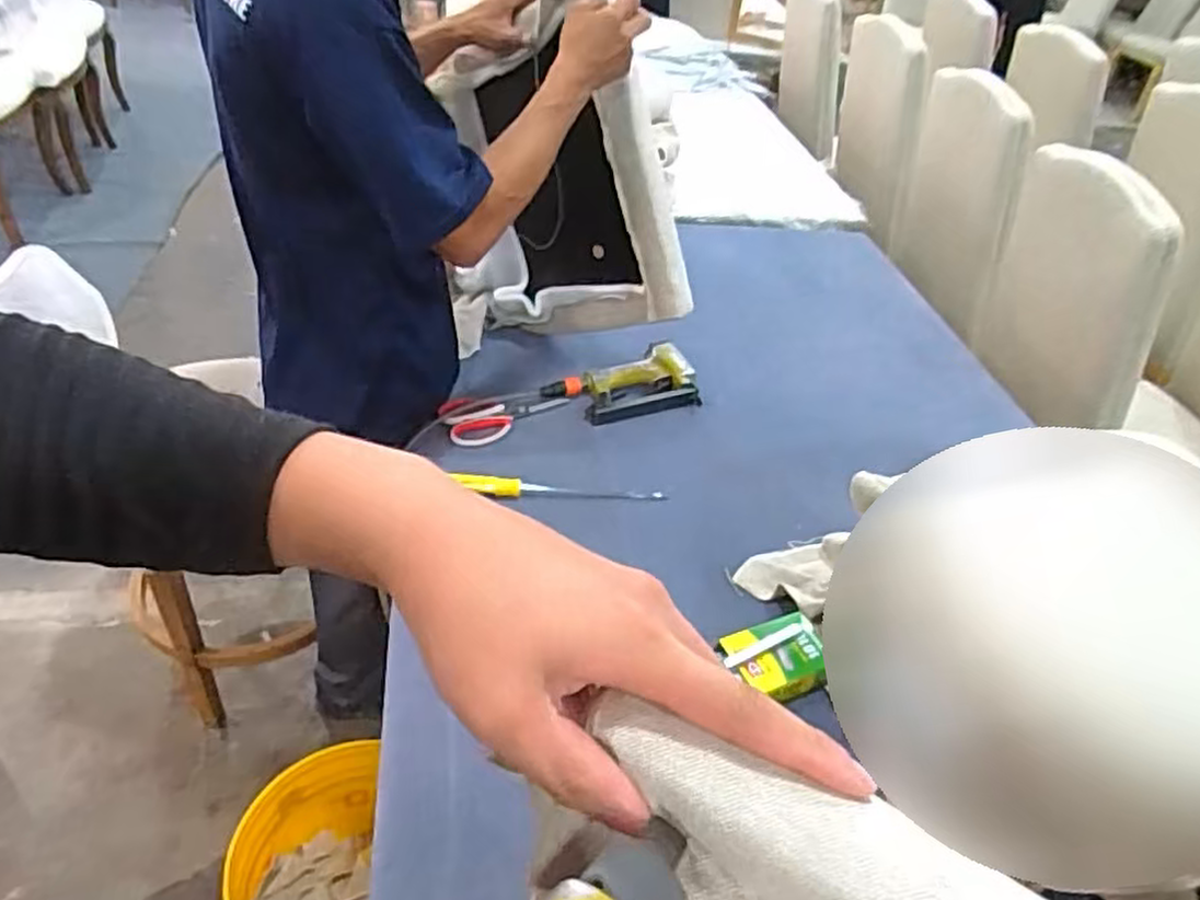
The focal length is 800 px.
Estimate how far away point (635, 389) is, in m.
1.214
